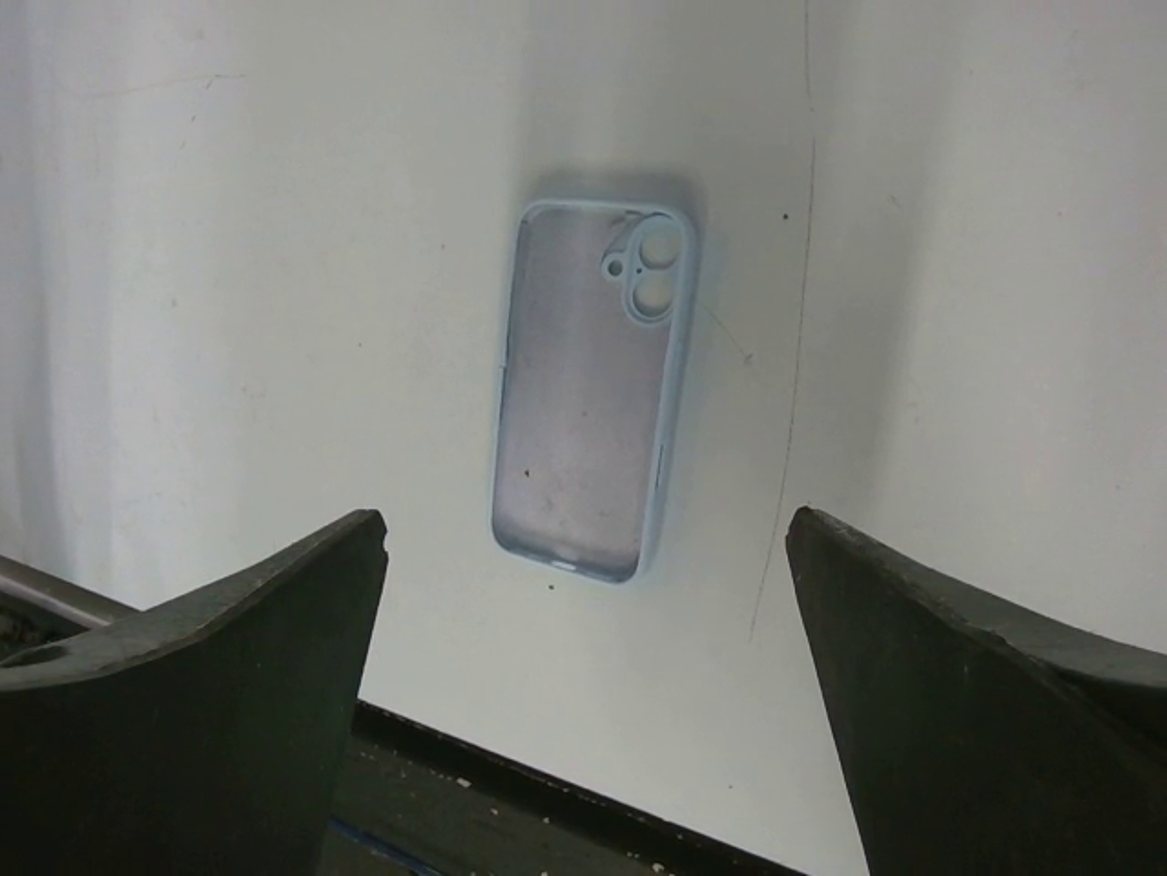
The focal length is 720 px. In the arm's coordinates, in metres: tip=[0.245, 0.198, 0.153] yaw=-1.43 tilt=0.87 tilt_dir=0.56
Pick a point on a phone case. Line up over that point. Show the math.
Phone case: at (606, 269)
Where the gripper would land: (746, 449)
Gap right in the picture ≈ -0.056 m
Gap up in the picture ≈ 0.071 m
Picture right, in the arm's axes = (cos(yaw), sin(yaw)) = (cos(-1.43), sin(-1.43)) = (0.140, -0.990)
Picture up, in the arm's axes = (-sin(yaw), cos(yaw)) = (0.990, 0.140)
Move = gap right * picture right + gap up * picture up = -0.056 * (0.140, -0.990) + 0.071 * (0.990, 0.140) = (0.062, 0.065) m
Goal = tip + move = (0.245, 0.198) + (0.062, 0.065) = (0.307, 0.263) m
Distance to move = sqrt(0.062^2 + 0.065^2) = 0.090 m
Lined up to begin with (within 0.02 m)? 0.090 >= 0.02, so no
